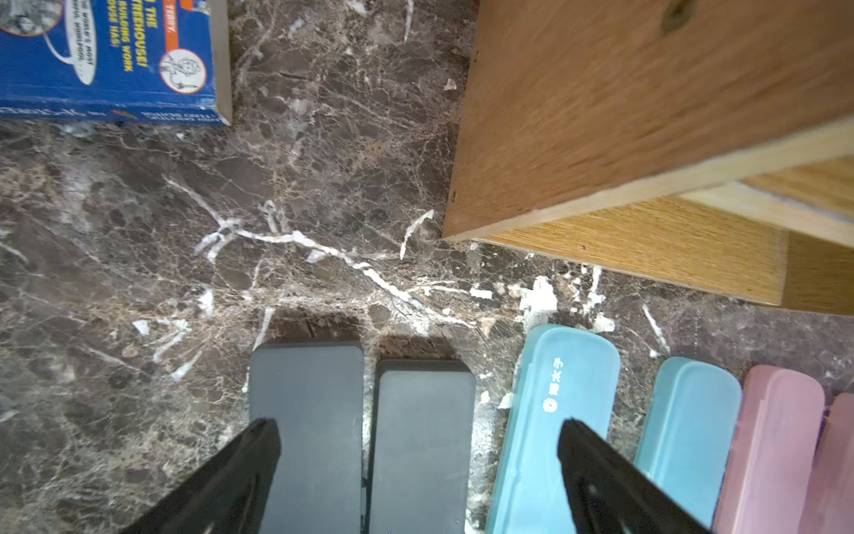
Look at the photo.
the blue lid at pixel (570, 360) separation from fingertips (cm) ... 17.6
L/R offset to the pink pencil case at pixel (766, 477) (cm) ... 32.4 right
